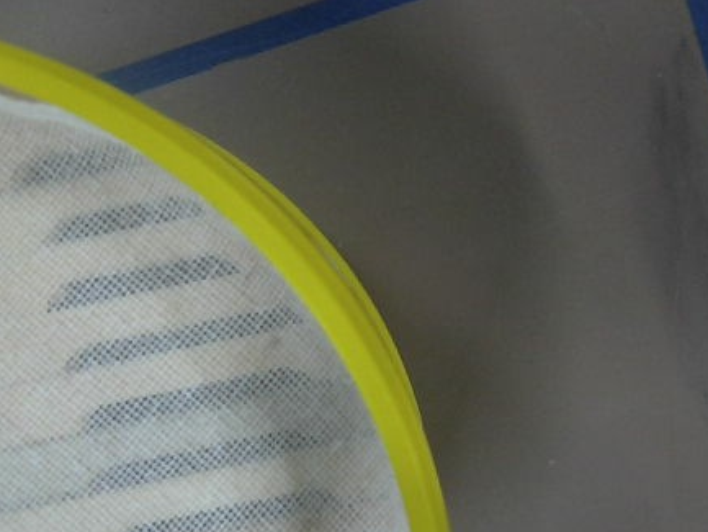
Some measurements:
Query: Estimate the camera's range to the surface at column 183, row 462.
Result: Roughly 17.2 centimeters
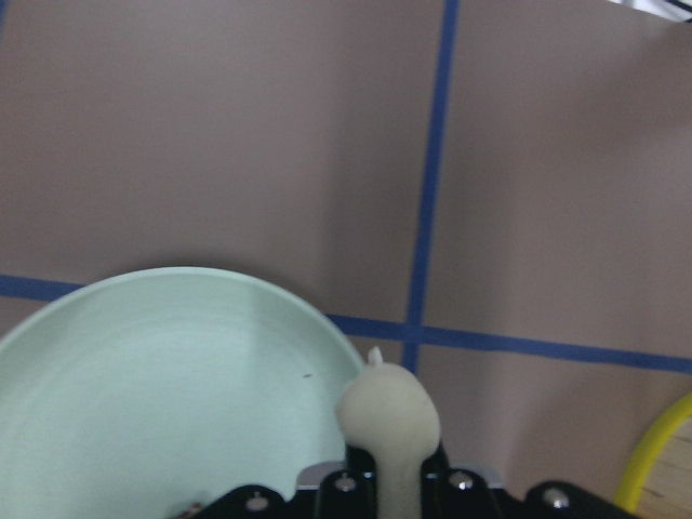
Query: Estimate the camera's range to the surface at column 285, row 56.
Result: Roughly 28.4 centimeters
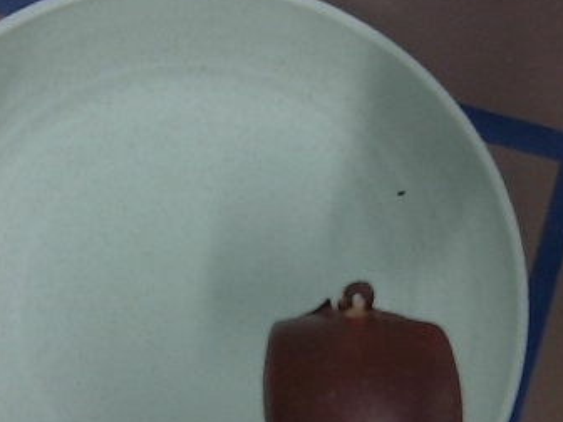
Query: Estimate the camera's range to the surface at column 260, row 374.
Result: Roughly 24.6 centimeters
